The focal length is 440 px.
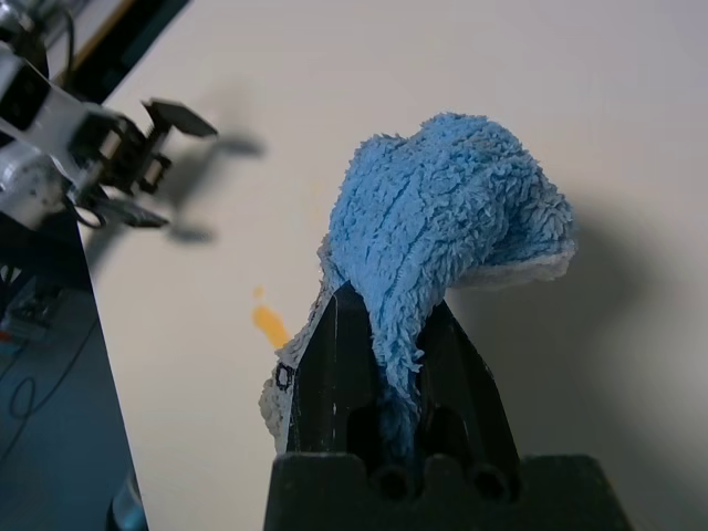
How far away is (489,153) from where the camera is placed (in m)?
0.105

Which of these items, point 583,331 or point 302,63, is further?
point 302,63

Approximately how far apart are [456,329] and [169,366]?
10.38 inches

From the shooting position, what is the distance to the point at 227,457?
0.790 feet

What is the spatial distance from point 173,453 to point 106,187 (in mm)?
213

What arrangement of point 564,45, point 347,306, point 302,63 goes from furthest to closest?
point 302,63 → point 564,45 → point 347,306

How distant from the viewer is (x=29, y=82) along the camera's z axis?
0.295 metres

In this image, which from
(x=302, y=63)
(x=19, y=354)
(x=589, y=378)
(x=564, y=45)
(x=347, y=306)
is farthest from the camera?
(x=19, y=354)

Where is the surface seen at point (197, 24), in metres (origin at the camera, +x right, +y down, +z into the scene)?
(-0.208, -0.332, 0.596)

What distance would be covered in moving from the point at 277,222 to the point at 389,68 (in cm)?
13.7

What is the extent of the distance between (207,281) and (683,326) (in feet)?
0.925

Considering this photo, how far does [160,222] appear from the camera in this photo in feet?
1.107

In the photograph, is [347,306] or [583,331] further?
[583,331]

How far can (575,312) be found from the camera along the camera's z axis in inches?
6.88

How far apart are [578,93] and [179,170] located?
35.2cm

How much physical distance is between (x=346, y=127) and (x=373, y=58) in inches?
2.56

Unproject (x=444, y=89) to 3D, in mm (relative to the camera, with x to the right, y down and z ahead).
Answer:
(60, -109, 269)

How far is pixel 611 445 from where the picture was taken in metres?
0.150

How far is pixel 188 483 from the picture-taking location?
0.248 meters

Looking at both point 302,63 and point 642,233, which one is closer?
point 642,233

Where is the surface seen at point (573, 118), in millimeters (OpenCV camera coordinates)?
(109, -70, 208)

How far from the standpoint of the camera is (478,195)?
9.9 centimetres

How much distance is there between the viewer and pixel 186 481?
0.819 ft
